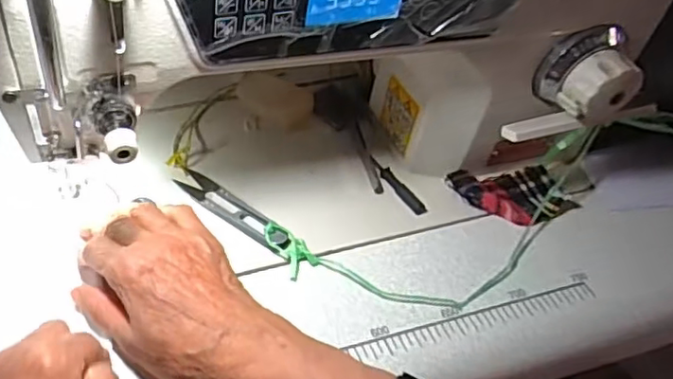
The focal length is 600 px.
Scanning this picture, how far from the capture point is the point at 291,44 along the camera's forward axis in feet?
1.074

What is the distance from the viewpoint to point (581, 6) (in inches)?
16.36

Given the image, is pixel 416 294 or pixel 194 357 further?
pixel 416 294

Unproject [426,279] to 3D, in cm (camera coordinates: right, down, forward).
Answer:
(5.6, 5.8, 42.7)

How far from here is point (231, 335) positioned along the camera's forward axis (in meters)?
0.331

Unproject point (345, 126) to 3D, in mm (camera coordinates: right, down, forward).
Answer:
(6, -53, 510)

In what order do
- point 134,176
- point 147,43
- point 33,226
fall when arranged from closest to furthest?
1. point 147,43
2. point 33,226
3. point 134,176

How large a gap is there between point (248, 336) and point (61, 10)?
196mm

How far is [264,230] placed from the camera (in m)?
0.424

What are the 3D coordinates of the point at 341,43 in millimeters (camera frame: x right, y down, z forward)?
(2, -83, 342)

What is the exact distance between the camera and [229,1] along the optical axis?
294 millimetres

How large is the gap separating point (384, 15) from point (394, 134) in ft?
0.517

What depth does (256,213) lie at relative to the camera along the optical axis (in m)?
0.431

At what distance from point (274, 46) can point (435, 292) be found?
0.642 feet

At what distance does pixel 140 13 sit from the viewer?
282 mm

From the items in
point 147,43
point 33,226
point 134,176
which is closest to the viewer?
point 147,43

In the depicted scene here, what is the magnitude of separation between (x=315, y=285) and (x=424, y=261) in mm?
78

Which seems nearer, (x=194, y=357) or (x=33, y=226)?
(x=194, y=357)

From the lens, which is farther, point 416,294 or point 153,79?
point 416,294

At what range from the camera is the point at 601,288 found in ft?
1.429

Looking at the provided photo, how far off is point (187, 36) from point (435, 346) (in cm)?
24.0

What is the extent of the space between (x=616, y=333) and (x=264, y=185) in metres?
0.242

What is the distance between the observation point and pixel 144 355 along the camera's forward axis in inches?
13.07
